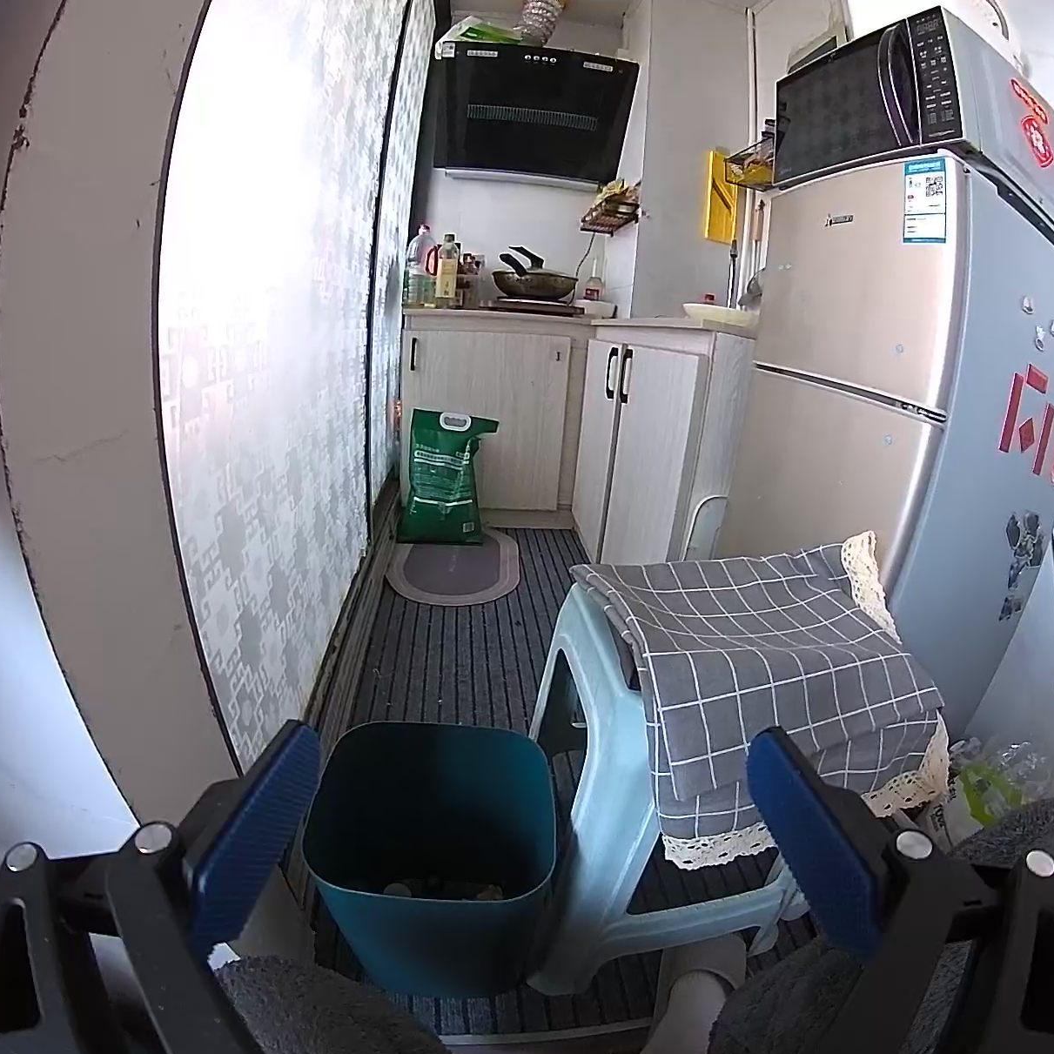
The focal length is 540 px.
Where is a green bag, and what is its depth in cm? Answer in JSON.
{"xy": [445, 441], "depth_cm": 162.8}
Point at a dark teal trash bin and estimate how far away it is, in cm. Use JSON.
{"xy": [449, 803], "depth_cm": 59.7}
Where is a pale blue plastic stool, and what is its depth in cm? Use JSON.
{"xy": [609, 846], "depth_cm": 41.8}
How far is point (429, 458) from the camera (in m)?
1.614
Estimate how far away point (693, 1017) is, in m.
0.430
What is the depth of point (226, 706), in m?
0.459
